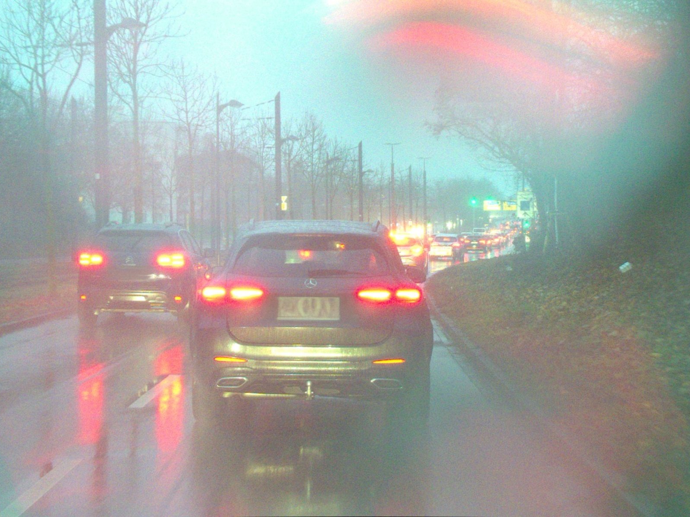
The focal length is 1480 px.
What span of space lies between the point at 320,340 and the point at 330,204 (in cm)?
96

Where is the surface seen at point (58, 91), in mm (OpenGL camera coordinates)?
(-5704, 3294, -29417)

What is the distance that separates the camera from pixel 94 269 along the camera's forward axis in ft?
74.4

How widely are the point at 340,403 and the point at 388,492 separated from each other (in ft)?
2.34

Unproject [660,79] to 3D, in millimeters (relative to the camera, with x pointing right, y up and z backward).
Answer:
(7493, 4211, -34993)

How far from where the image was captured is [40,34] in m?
30.6

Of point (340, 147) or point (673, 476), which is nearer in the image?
point (673, 476)

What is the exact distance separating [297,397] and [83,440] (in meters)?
1.52

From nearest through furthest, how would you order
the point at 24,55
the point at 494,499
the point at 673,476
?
the point at 673,476, the point at 494,499, the point at 24,55

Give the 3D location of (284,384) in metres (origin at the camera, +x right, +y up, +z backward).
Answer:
(-0.43, -0.89, -10.46)

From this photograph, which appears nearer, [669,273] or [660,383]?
[660,383]

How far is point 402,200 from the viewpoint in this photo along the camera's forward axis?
10.5m

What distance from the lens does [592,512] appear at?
8083mm

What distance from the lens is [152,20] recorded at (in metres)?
39.9

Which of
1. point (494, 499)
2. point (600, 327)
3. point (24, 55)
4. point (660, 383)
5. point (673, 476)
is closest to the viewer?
point (673, 476)

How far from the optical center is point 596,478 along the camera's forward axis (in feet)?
30.0

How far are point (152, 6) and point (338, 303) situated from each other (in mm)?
30964

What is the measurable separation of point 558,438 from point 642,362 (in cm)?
350

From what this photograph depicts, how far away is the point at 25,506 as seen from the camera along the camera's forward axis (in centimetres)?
818

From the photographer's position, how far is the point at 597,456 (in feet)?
31.0

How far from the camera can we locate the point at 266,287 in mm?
10526

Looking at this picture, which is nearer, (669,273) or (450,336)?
(450,336)

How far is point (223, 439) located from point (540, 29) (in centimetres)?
1820
